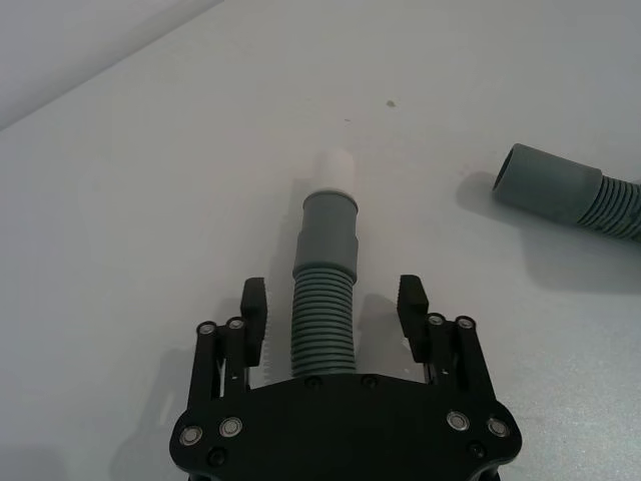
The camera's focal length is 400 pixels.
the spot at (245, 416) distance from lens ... 3.8 inches
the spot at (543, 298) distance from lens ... 6.7 inches
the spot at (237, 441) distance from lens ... 3.6 inches
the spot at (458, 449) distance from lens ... 3.6 inches
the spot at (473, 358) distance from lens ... 4.9 inches
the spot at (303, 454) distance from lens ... 3.4 inches
